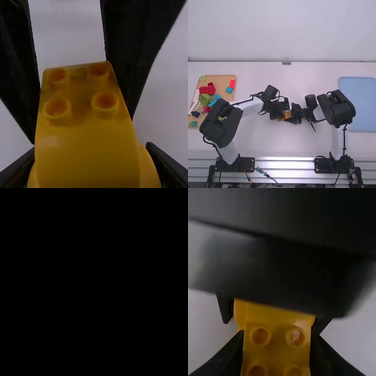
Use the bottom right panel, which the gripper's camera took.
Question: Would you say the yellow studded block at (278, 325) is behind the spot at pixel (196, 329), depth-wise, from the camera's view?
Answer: no

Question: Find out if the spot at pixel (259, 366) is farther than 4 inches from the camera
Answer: no

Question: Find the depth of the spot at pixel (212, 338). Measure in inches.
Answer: 4.8 inches

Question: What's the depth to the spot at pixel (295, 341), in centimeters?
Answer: 8.2 centimeters

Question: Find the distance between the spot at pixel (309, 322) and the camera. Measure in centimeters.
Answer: 8.6 centimeters

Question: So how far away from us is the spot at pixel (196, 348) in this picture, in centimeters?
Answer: 12.0 centimeters

